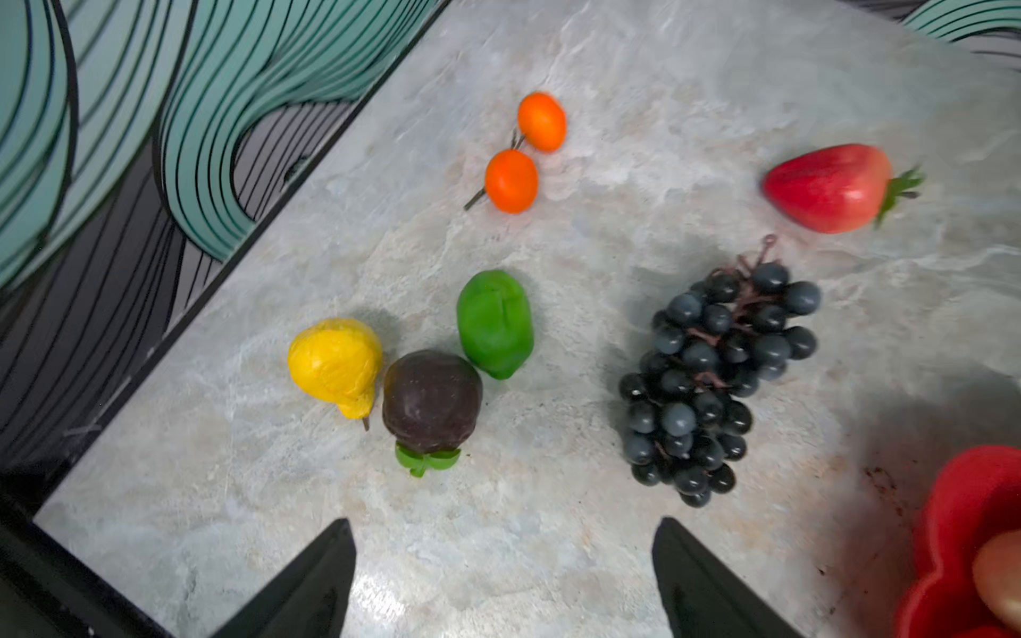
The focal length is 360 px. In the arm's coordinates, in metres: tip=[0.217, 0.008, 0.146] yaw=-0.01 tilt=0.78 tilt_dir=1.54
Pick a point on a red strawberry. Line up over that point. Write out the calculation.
Red strawberry: pixel (835, 187)
Where the gripper would land: (500, 480)
Offset right in the picture ≈ 0.236 m
Offset up in the picture ≈ 0.181 m
Picture right, in the arm's axes = (cos(yaw), sin(yaw)) = (cos(-0.01), sin(-0.01)) = (1.000, -0.010)
Picture up, in the arm's axes = (-sin(yaw), cos(yaw)) = (0.010, 1.000)
Move = offset right × picture right + offset up × picture up = 0.236 × (1.000, -0.010) + 0.181 × (0.010, 1.000) = (0.238, 0.179) m
New position = tip + move = (0.217, 0.008) + (0.238, 0.179) = (0.455, 0.187) m
Length of the move = √(0.238² + 0.179²) = 0.298 m
Already lined up (within 0.02 m)? 0.298 ≥ 0.02, so no
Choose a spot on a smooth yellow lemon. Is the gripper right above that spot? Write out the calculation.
Smooth yellow lemon: pixel (335, 357)
Where the gripper would land: (500, 480)
Offset right in the picture ≈ -0.096 m
Offset up in the picture ≈ 0.067 m
Picture right, in the arm's axes = (cos(yaw), sin(yaw)) = (cos(-0.01), sin(-0.01)) = (1.000, -0.010)
Picture up, in the arm's axes = (-sin(yaw), cos(yaw)) = (0.010, 1.000)
Move = offset right × picture right + offset up × picture up = -0.096 × (1.000, -0.010) + 0.067 × (0.010, 1.000) = (-0.095, 0.068) m
New position = tip + move = (0.217, 0.008) + (-0.095, 0.068) = (0.122, 0.076) m
Length of the move = √((-0.095)² + 0.068²) = 0.117 m
Lined up (within 0.02 m)? 0.117 ≥ 0.02, so no
